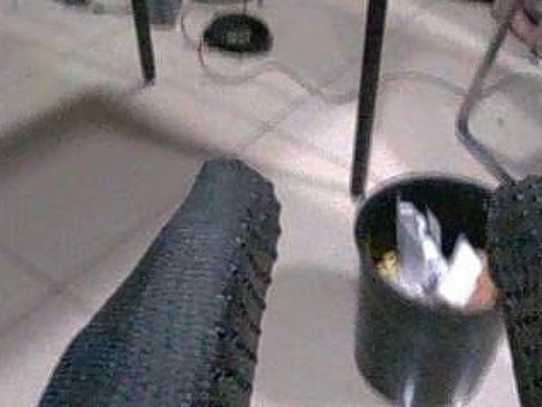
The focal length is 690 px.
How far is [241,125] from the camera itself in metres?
1.41

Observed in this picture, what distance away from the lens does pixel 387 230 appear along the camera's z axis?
3.165 feet

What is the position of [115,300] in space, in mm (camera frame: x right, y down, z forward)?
(-15, 9, 69)

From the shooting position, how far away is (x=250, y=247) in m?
0.08

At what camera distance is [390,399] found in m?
0.97

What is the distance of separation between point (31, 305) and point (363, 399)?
1.671ft

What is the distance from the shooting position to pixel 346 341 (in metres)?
1.04

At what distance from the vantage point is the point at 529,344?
8.4 cm

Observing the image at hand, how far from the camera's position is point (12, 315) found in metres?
1.08

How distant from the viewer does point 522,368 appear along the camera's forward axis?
0.09m

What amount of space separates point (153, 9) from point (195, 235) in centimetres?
170.4

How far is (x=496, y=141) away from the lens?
1.39m

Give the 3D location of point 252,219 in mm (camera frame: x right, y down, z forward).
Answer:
(-2, 2, 89)

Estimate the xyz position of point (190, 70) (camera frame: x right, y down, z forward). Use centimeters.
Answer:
(-17.8, -29.8, 155.7)
